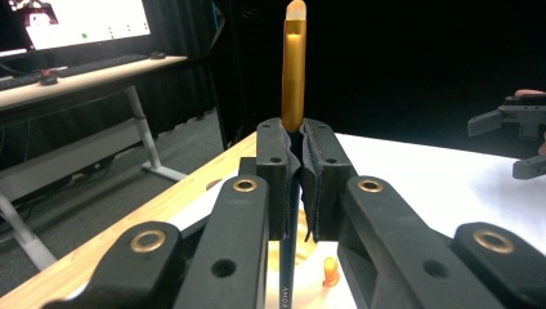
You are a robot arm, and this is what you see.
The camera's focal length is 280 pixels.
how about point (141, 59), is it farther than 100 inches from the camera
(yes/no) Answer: No.
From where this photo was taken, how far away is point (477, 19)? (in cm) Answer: 68.2 centimetres.
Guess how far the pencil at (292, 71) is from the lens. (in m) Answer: 0.094 metres.
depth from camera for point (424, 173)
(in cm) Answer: 46.2 centimetres.
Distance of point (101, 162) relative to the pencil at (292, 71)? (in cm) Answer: 223.8 centimetres.
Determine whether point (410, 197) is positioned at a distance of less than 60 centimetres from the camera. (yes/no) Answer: Yes.
